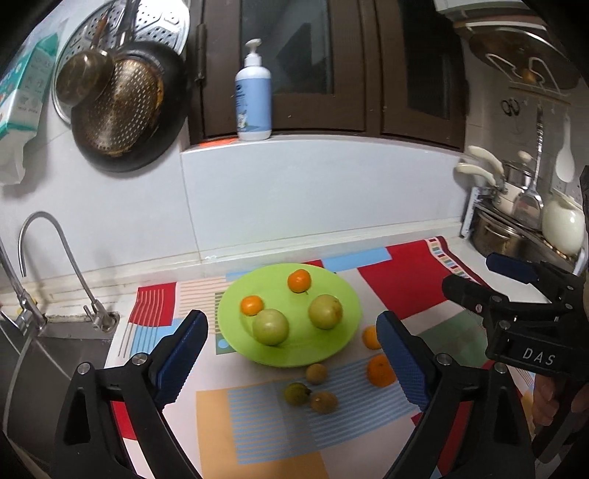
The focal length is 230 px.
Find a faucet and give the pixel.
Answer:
[75,268]

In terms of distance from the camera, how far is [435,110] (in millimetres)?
441

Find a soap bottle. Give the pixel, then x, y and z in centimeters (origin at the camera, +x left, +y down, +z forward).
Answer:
[253,100], at (6.2, -24.4, 30.5)

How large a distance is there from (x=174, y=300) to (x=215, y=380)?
0.187 m

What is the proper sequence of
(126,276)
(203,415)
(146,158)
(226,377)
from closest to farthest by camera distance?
(203,415) → (226,377) → (146,158) → (126,276)

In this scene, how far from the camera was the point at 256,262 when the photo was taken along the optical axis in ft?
1.426

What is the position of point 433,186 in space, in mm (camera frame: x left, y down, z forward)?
(-358, -160, 476)

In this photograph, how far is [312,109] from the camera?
1.286 feet

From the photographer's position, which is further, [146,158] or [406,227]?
[406,227]

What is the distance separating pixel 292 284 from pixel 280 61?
0.433m

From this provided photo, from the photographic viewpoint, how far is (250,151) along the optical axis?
0.344 m

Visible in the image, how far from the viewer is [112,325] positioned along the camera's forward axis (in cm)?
31.9

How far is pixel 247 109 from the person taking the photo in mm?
314

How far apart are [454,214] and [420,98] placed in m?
0.348

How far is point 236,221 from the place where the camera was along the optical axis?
40.0 centimetres

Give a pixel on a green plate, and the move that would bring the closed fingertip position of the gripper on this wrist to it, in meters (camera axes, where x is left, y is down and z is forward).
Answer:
(346,295), offset (-0.091, 0.040, 0.231)

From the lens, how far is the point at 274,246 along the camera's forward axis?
44.3 centimetres

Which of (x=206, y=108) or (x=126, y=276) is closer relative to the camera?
(x=206, y=108)

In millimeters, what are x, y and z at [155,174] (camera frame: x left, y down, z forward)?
(229, -127, 316)

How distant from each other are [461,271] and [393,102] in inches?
16.80
